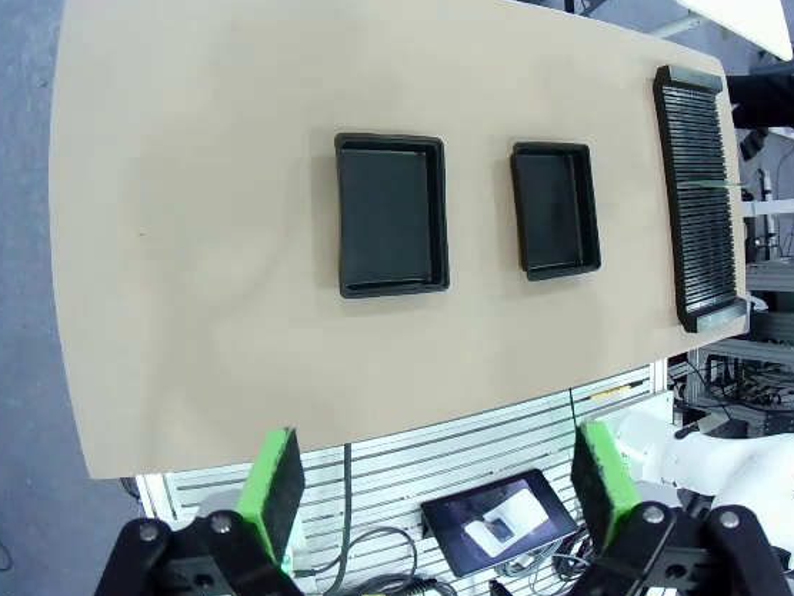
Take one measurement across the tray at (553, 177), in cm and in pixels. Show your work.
True size ~ 19.2 cm
Edges: (549, 143), (562, 277)
Size in the image = sqrt((562 - 549)**2 + (277 - 143)**2) = 135 px
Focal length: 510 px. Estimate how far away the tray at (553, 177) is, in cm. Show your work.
Depth = focal length * true size / size in the image = 510 * 19.2 / 135 = 72.5 cm
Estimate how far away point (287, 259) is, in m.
0.58
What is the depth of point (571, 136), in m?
0.75
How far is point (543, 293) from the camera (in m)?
0.73
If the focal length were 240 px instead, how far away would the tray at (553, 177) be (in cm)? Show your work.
Depth = focal length * true size / size in the image = 240 * 19.2 / 135 = 34.1 cm
